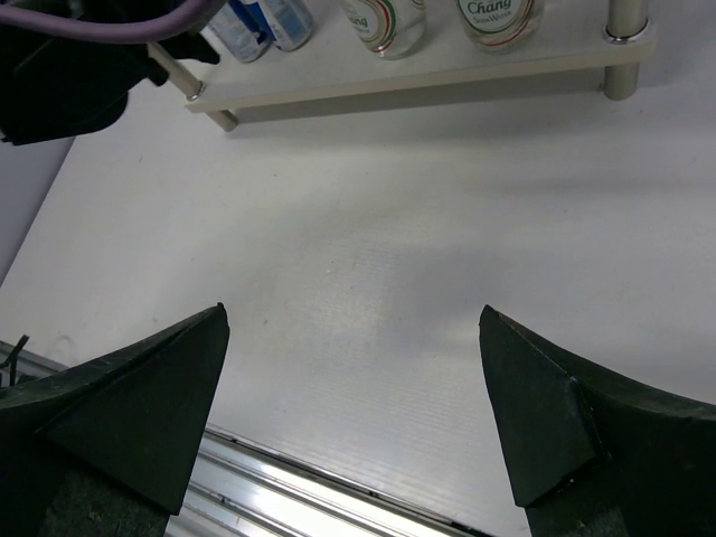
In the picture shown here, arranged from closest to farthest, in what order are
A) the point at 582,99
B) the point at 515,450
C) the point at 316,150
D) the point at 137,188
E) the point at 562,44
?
the point at 515,450 < the point at 562,44 < the point at 582,99 < the point at 316,150 < the point at 137,188

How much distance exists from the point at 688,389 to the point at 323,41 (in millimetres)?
445

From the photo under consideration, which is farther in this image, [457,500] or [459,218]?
[459,218]

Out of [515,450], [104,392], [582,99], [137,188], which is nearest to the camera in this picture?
[104,392]

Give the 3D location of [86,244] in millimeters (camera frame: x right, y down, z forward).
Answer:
(-411, -32, 639)

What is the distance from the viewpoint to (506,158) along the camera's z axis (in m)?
0.393

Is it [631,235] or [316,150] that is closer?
[631,235]

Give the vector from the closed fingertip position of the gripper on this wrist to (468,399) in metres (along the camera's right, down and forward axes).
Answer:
(0.082, 0.083, 0.186)

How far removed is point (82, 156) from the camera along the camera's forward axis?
744 millimetres

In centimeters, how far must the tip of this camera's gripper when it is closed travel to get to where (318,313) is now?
27.6

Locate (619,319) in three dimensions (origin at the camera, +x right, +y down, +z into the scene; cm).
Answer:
(17.9, 3.8, 31.0)

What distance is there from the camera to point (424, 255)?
15.54 inches

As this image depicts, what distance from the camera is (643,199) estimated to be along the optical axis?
33.1 cm

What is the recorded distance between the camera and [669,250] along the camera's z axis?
0.312 m

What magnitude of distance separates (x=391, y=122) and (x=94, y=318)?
1.483 feet

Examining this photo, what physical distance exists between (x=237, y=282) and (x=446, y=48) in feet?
1.026

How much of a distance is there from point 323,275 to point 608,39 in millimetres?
304

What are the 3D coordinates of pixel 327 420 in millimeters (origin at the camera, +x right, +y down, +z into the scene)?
(-34, 133, 378)

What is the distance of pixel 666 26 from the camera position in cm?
37.2

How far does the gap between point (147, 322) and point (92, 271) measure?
0.161m

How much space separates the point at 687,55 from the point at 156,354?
44.5cm

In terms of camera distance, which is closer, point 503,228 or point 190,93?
point 503,228

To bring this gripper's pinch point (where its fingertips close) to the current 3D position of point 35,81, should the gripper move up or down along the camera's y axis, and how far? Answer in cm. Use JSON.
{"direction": "up", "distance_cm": 10.1}

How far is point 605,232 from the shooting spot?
0.335 meters

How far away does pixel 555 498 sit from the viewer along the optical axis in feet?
0.290

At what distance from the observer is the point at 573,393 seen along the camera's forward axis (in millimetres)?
81

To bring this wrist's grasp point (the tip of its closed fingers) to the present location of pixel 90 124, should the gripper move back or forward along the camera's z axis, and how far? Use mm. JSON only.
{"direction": "forward", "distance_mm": 70}
